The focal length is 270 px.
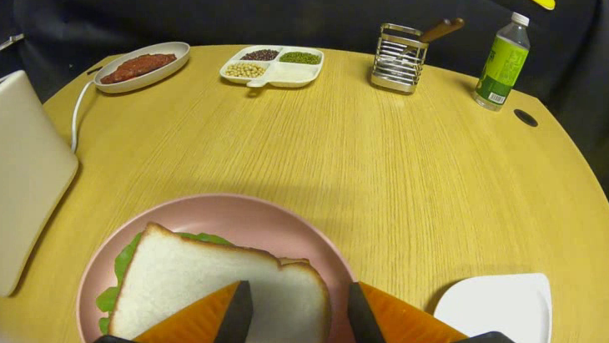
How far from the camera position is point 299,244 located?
0.19 meters

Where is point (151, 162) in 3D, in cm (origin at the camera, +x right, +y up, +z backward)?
(-16.5, 1.3, -26.3)

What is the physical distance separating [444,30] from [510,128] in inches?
8.67

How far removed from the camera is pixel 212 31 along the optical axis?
1.720ft

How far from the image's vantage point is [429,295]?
0.18 metres

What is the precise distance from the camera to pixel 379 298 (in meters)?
0.12

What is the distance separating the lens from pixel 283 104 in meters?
0.35

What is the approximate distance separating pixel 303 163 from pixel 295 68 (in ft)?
0.73

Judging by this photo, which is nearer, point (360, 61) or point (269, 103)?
point (269, 103)

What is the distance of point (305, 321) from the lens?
0.14m

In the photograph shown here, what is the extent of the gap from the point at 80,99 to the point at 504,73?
0.67 metres

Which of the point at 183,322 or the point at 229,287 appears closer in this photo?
the point at 183,322

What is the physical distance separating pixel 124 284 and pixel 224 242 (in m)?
0.08

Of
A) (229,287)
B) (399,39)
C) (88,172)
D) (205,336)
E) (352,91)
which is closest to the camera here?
(205,336)

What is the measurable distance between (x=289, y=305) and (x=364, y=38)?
0.58 meters

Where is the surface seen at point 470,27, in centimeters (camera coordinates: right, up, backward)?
(36.8, 37.4, -44.5)

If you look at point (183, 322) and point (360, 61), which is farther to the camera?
point (360, 61)

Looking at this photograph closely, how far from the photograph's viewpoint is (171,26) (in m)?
0.51

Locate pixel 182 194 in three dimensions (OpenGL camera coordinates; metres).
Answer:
(-0.114, -0.023, -0.237)

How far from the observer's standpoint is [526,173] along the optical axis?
0.918ft

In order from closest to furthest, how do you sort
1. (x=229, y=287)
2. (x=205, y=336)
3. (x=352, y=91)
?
1. (x=205, y=336)
2. (x=229, y=287)
3. (x=352, y=91)

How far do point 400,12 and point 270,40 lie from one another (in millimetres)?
290

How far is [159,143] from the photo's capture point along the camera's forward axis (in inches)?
11.21
